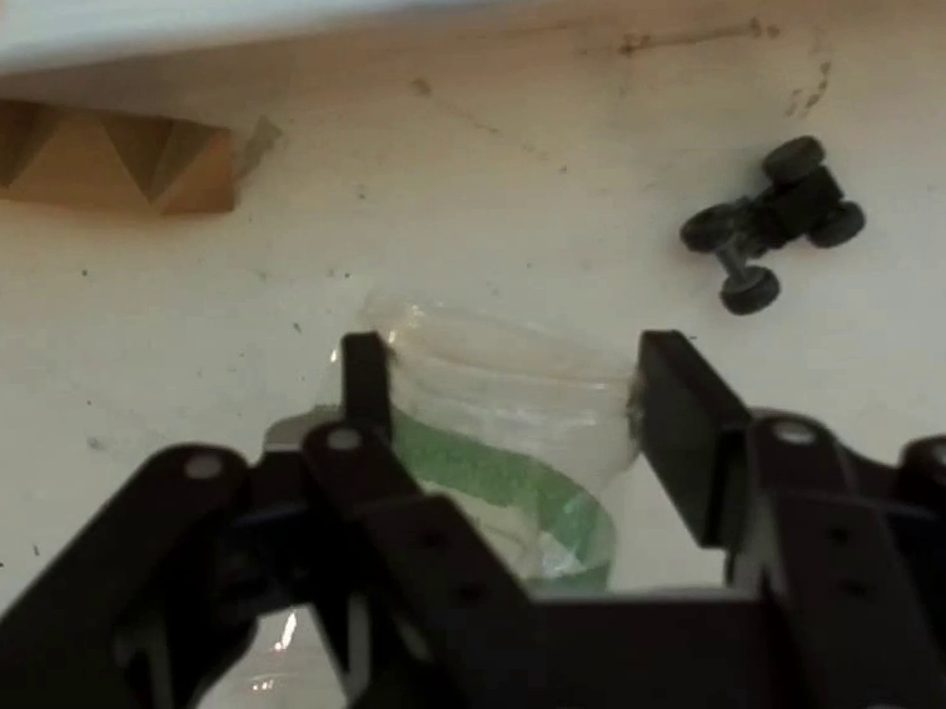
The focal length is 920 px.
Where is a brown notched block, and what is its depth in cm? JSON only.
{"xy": [49, 154], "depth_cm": 20.0}
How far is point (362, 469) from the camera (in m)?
0.117
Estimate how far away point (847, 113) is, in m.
0.217
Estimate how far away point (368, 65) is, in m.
0.215
